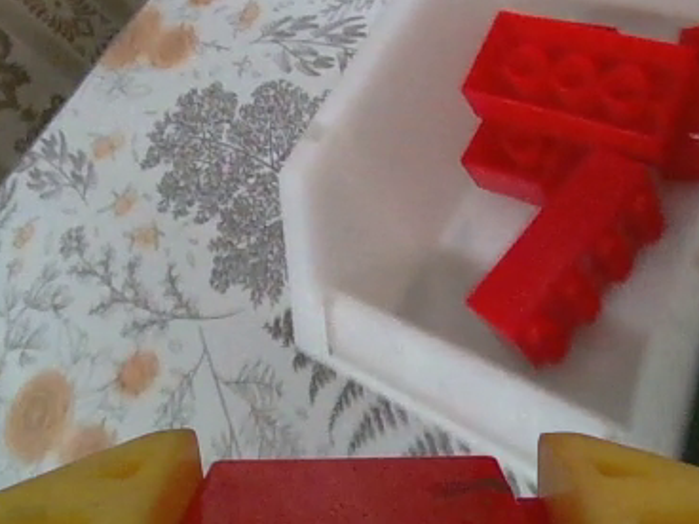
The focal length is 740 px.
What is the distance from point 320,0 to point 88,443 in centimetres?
23.1

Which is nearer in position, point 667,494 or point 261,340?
point 667,494

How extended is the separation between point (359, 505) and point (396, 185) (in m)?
0.174

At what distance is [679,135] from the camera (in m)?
0.218

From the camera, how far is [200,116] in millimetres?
369

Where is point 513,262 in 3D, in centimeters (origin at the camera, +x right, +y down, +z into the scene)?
(4.9, 0.0, 22.1)

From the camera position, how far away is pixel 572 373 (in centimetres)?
23.1

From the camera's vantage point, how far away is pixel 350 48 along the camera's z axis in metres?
0.339

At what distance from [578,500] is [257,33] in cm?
33.7

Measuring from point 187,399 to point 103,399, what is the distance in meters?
0.045

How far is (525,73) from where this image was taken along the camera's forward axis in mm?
232

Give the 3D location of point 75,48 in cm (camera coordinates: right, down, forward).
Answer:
(-19.1, -14.8, 50.4)

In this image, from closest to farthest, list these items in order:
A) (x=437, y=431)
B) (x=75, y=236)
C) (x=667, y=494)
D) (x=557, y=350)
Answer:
(x=667, y=494) → (x=557, y=350) → (x=437, y=431) → (x=75, y=236)

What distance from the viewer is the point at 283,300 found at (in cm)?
29.8

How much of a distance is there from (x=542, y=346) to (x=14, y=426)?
24.5 cm

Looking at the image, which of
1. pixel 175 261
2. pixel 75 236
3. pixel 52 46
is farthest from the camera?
pixel 52 46

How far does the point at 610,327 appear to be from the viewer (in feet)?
0.759

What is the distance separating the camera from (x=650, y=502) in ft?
0.240

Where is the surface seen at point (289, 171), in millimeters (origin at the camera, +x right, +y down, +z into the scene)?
(-17, -27, 216)

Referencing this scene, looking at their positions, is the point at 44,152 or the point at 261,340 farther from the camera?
the point at 44,152

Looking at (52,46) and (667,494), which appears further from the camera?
(52,46)

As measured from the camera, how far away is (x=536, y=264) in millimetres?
217

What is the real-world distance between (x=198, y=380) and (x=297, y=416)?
50 millimetres
